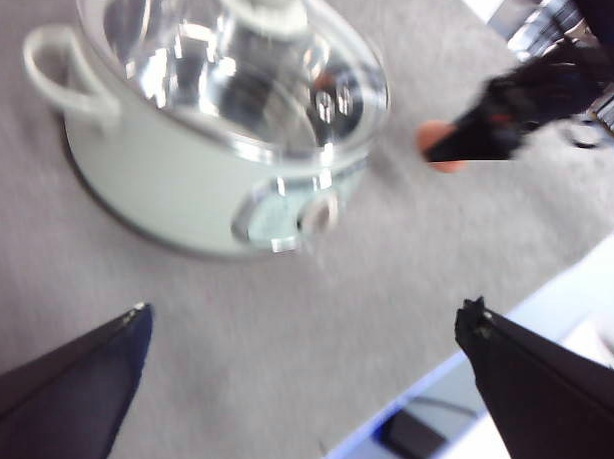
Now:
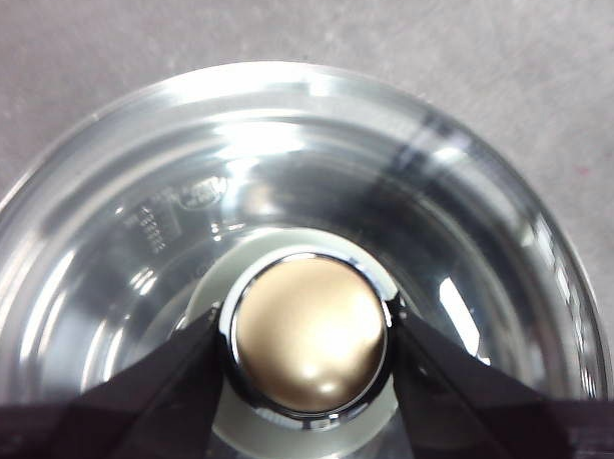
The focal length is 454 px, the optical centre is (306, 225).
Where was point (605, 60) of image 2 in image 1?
[451, 89]
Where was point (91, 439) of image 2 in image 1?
on the gripper
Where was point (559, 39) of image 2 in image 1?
[426, 70]
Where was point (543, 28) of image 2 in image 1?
[417, 61]
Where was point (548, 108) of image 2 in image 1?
[412, 98]
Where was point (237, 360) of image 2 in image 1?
out of view
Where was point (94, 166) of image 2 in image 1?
out of view
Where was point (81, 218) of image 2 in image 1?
out of view
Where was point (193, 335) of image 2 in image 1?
on the gripper
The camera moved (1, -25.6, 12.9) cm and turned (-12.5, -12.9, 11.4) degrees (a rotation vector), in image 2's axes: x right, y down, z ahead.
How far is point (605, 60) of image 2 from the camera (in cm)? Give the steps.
Same point in image 1: (451, 89)
Lens distortion: small
With the camera's turn undone = (451, 89) rotated by (12.5, 12.9, -11.4) degrees = (549, -95)
Parallax in y = -95 - 60 = -155 px
Pixels from centre = -95 - 225 = -320 px
Depth = (focal length * move down - pixels from centre * move ahead) / parallax = (454 * (-25.6) - (-320) * 12.9) / (-155) = (-11622.4 - (-4128)) / (-155) = -7494.4 / (-155) = 48.4 cm
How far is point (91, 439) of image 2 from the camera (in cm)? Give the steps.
Same point in image 1: it moves with the camera, so can't triangulate
Depth: about 6.6 cm
